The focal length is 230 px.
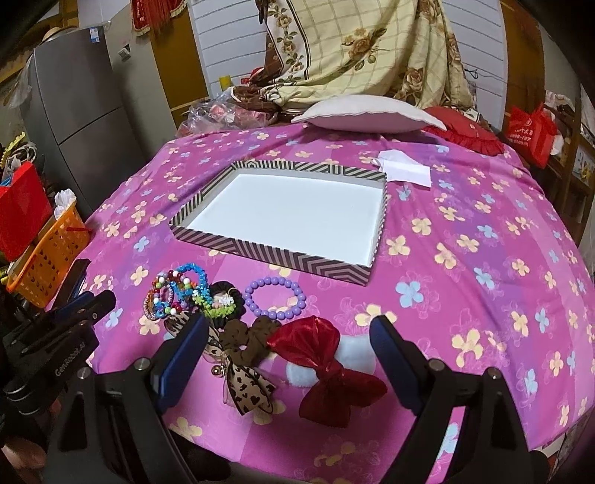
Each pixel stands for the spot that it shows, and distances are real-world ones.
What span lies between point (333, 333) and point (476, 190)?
19.46 inches

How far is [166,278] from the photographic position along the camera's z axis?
0.297 metres

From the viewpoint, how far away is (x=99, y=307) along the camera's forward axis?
0.138 metres

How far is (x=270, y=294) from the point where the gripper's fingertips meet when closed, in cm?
15.2

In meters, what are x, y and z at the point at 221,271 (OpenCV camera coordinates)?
(-0.093, 0.025, 0.315)

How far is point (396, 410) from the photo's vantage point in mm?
163

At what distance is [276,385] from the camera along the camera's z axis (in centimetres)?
20.2

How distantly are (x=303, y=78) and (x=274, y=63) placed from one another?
0.527ft

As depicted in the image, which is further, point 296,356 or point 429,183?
point 429,183

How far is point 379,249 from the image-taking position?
0.979ft

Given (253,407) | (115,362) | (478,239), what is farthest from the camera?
(478,239)

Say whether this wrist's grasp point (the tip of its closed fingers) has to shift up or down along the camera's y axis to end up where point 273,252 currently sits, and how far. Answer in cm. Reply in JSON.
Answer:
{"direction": "up", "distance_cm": 3.9}

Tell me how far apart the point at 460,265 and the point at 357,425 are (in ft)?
0.805

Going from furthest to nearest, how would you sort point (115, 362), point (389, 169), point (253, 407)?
1. point (389, 169)
2. point (115, 362)
3. point (253, 407)

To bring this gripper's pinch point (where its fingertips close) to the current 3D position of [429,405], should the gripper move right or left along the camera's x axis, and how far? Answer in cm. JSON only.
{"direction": "right", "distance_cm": 4.3}

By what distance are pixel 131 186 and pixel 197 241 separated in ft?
1.713

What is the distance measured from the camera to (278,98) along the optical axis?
0.817 metres

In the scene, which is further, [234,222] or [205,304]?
[234,222]

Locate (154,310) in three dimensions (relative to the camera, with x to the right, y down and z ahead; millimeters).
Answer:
(-183, 77, 269)

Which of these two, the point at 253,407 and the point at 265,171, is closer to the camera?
the point at 253,407

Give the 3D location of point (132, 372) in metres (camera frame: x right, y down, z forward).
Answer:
(-0.058, 0.044, 0.062)

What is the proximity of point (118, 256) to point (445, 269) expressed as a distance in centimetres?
57.9

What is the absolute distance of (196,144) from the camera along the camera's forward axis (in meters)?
0.745

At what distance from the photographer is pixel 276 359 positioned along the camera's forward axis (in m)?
0.221

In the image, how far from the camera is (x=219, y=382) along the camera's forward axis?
0.209 metres

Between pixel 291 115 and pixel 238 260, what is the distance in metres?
0.825

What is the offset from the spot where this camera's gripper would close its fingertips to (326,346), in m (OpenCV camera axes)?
(0.029, 0.034, 0.034)
